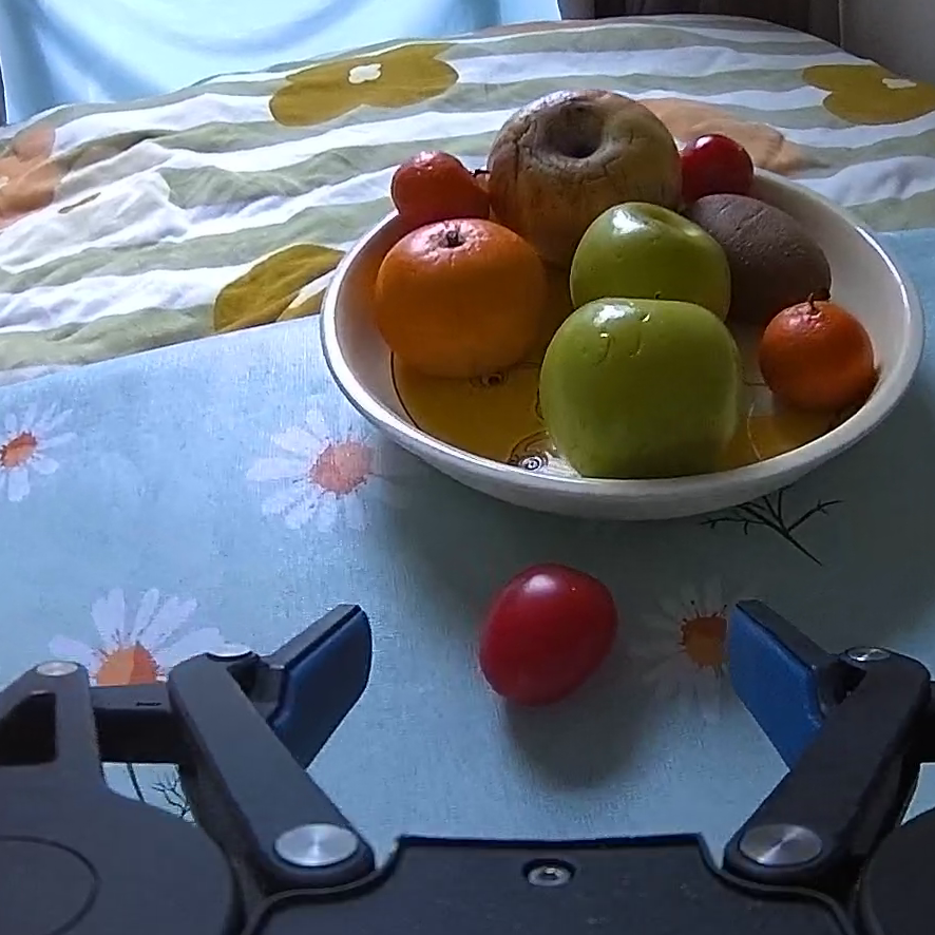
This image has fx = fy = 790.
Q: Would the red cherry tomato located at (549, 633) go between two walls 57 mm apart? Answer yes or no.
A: yes
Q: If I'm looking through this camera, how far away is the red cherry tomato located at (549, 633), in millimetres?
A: Looks like 174 mm.
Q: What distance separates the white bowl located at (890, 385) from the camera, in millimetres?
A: 207 mm, roughly.
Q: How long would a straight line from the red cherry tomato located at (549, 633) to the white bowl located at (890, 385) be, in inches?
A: ~4.6 in
